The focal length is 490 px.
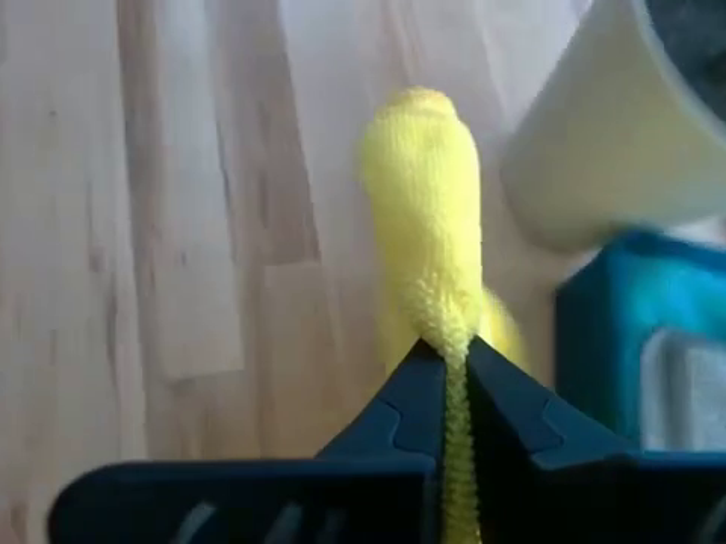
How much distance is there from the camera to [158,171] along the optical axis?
0.833 feet

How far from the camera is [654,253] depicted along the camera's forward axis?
0.752 ft

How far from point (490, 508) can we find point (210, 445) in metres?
0.178

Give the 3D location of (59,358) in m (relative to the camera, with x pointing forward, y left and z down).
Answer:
(0.221, 0.130, 0.037)

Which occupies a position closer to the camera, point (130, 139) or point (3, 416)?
point (3, 416)

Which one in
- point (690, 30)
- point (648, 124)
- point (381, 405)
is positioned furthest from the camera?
point (690, 30)

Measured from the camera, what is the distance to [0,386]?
0.698 ft

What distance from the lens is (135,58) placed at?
0.269 m

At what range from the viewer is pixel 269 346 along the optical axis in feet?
0.794

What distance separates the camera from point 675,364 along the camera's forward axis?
20.9cm

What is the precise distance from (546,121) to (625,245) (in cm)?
7.4

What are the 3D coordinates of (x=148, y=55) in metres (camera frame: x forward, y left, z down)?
(0.271, 0.113, -0.116)

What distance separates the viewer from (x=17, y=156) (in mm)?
241

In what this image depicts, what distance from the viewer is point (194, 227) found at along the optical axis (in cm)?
25.0

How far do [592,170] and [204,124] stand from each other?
0.198 metres

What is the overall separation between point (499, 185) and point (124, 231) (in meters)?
0.210

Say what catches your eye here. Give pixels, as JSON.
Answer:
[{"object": "yellow towel", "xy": [425, 225]}]

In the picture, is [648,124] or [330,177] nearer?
[648,124]
